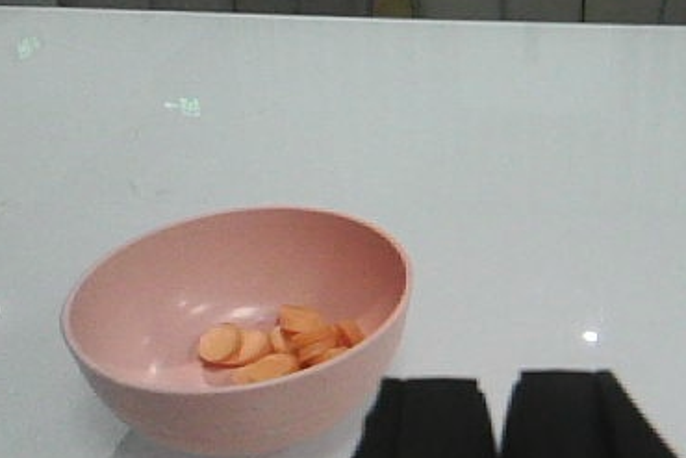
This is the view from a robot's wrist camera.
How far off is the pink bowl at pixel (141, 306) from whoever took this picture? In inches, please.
Approx. 15.5 inches.
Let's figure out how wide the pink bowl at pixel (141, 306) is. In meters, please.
Approx. 0.125 meters.
